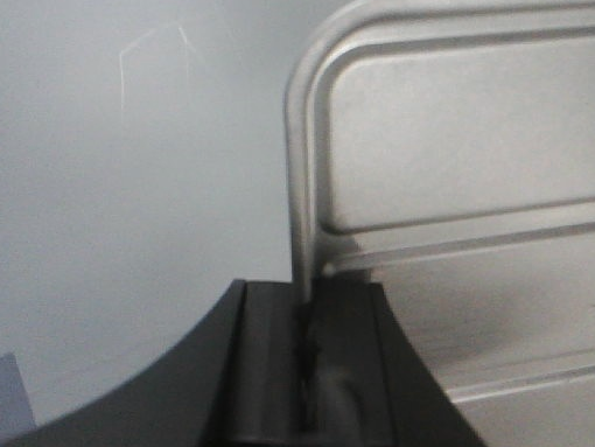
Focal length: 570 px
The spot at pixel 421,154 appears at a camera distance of 4.5in.
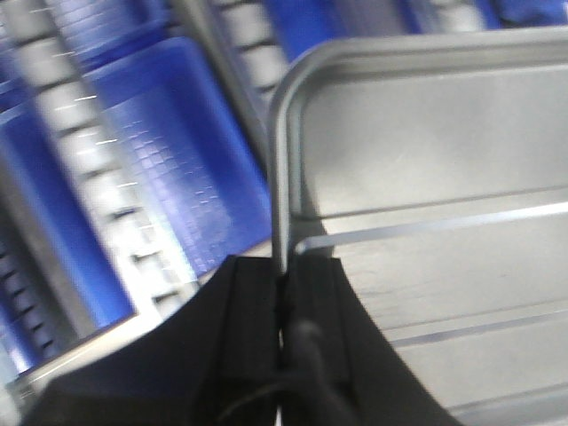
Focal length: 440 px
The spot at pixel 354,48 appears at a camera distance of 4.3in.
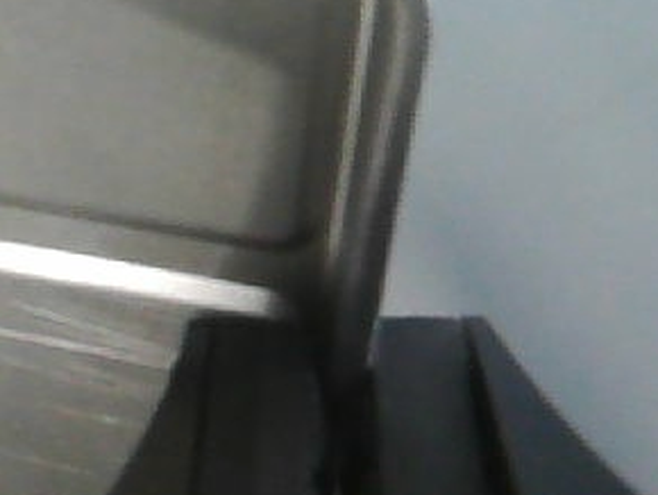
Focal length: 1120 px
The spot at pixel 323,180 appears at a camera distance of 4.5in.
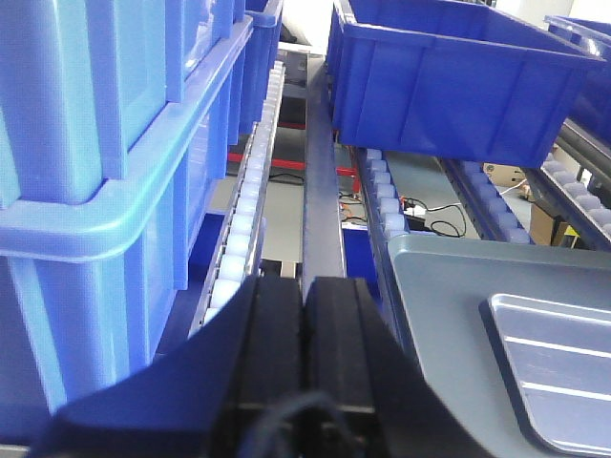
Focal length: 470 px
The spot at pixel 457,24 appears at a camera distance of 39.4in.
